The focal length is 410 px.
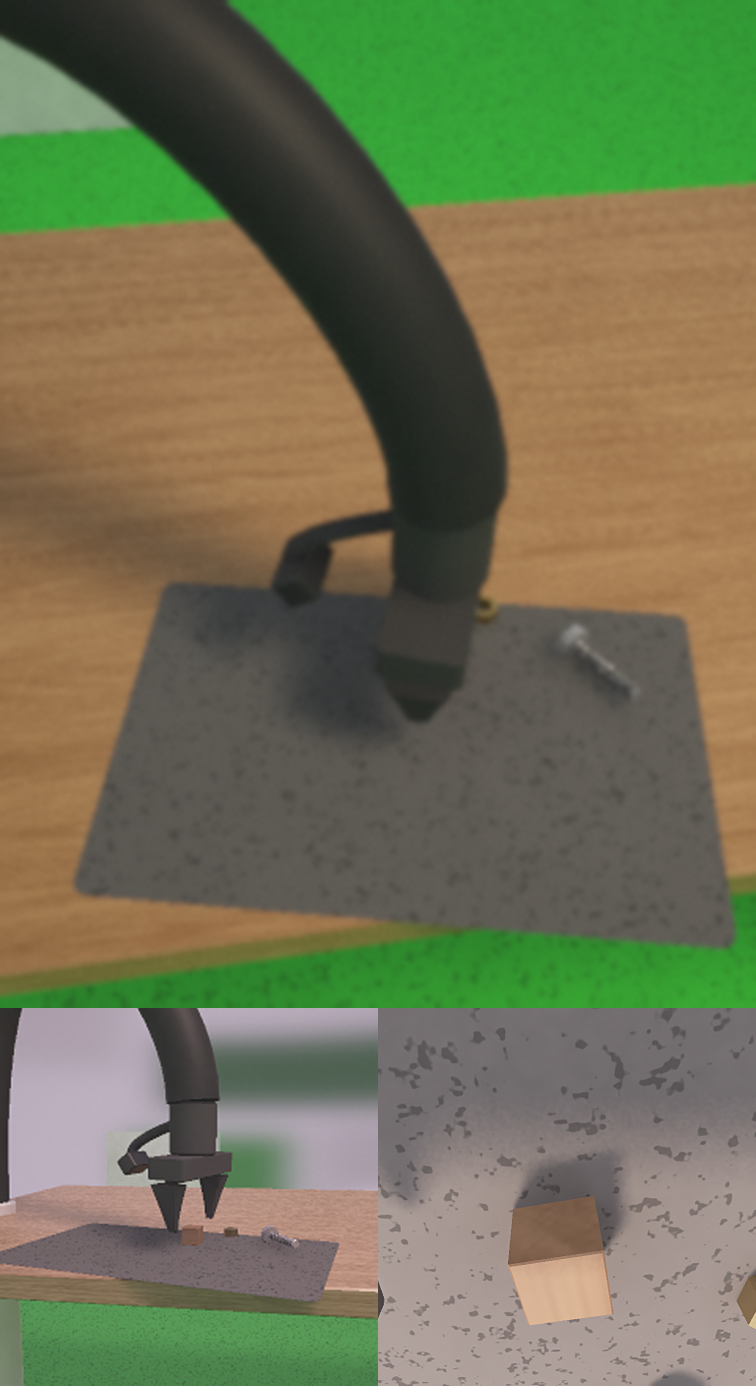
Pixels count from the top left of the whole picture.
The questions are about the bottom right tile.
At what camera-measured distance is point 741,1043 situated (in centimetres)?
9.2

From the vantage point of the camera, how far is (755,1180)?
4.48 inches

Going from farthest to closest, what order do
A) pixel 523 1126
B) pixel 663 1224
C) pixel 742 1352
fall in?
pixel 742 1352, pixel 663 1224, pixel 523 1126

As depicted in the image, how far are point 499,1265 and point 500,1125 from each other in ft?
0.156

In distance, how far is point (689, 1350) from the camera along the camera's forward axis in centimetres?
15.7

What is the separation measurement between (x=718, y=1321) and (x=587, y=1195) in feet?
0.242

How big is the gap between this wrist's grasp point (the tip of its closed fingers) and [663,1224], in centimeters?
3.6

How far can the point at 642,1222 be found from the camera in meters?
0.120

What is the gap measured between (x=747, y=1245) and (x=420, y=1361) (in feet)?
0.403

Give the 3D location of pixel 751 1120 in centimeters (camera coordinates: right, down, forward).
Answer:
(4.5, -1.9, 10.3)

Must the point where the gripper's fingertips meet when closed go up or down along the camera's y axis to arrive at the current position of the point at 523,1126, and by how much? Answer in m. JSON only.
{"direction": "up", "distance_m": 0.040}

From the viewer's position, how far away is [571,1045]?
0.090 metres

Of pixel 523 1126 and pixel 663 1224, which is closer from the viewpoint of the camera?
pixel 523 1126

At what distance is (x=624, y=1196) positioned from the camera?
4.51 inches

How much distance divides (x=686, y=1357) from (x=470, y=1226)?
0.327 ft

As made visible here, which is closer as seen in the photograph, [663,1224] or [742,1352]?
[663,1224]

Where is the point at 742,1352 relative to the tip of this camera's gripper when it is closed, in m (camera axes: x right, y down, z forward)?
(0.064, 0.036, 0.059)

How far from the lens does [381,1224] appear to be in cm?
11.6

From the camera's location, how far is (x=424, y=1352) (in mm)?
151

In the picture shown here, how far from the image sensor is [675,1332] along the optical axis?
15.1 centimetres

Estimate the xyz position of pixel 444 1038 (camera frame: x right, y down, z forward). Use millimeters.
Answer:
(-26, -34, 88)

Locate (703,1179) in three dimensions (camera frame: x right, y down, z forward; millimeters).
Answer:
(37, -5, 113)

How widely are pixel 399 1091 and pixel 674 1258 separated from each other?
0.091 meters

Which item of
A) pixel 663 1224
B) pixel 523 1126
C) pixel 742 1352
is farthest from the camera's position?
pixel 742 1352
